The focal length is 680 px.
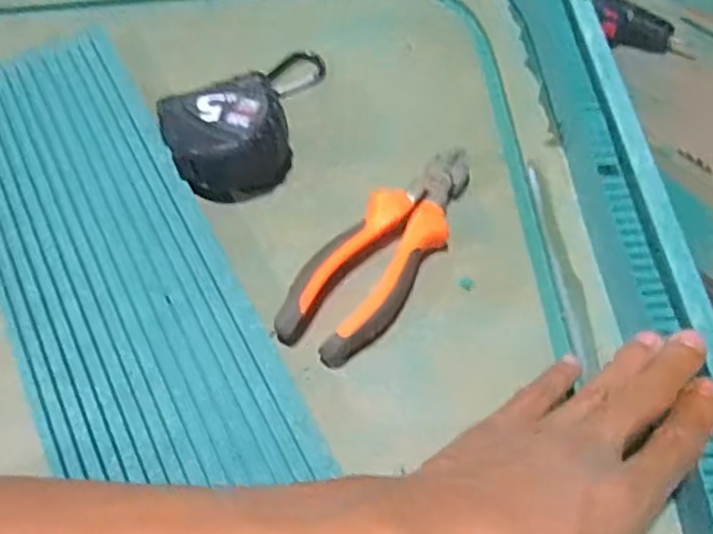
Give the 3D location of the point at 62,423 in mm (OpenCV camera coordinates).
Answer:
(-147, 78, 321)

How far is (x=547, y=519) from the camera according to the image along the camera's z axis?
0.766ft

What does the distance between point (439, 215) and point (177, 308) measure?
154 millimetres

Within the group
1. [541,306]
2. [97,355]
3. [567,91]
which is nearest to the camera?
[97,355]

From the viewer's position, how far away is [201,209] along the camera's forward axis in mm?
403

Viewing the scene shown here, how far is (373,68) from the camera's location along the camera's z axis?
48.3 cm

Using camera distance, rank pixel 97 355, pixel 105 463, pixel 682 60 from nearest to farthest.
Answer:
pixel 105 463 → pixel 97 355 → pixel 682 60

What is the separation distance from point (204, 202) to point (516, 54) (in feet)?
0.791

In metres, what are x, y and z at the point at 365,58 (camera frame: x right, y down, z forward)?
(0.004, -0.144, 0.488)

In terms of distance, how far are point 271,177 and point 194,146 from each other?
0.157 feet

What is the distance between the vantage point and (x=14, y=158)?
0.409 metres

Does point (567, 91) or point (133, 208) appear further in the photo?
point (567, 91)

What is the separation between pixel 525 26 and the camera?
1.646 feet

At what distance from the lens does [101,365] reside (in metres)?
0.342

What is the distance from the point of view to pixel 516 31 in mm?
502

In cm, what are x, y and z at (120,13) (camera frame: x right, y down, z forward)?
(-17.2, -18.2, 49.3)

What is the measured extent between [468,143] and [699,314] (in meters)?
0.174

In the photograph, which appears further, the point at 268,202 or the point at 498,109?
the point at 498,109

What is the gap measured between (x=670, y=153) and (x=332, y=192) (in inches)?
25.57

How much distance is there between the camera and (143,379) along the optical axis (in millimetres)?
340

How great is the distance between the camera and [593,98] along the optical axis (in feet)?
1.410

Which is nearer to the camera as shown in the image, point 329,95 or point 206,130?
point 206,130

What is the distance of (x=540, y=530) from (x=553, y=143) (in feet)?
0.913
